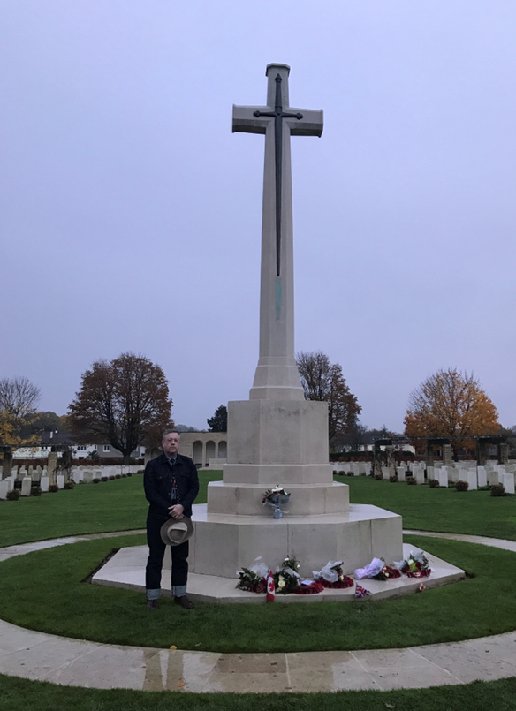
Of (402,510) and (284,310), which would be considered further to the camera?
(402,510)

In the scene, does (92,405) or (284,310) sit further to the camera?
(92,405)

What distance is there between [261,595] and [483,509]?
1151 centimetres

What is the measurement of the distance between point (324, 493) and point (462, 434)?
44.2 m

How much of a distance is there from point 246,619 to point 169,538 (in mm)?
1059

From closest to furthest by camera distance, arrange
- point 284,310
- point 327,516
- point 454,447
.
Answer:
point 327,516, point 284,310, point 454,447

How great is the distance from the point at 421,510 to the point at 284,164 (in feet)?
34.9

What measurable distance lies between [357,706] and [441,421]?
4835 centimetres

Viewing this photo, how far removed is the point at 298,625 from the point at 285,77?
8695 millimetres

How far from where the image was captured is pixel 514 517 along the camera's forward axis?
1291 cm

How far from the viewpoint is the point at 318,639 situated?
4.31 meters

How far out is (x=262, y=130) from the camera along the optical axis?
923 centimetres

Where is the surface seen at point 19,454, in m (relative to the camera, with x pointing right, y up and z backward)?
(-29.83, -12.40, -65.94)

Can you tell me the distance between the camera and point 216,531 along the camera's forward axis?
658 centimetres

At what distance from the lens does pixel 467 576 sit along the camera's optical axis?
6.77 meters

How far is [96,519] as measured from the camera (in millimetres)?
13594

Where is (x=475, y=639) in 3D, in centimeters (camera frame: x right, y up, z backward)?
(184, -241, -446)

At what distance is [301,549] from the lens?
6.39m

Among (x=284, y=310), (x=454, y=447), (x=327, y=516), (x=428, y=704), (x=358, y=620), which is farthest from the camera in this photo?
(x=454, y=447)

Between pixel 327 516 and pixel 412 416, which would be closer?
pixel 327 516

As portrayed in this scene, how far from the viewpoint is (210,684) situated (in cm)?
352

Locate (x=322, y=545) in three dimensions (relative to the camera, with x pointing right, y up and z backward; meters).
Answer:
(0.79, -2.31, -6.41)

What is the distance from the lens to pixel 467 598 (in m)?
5.61
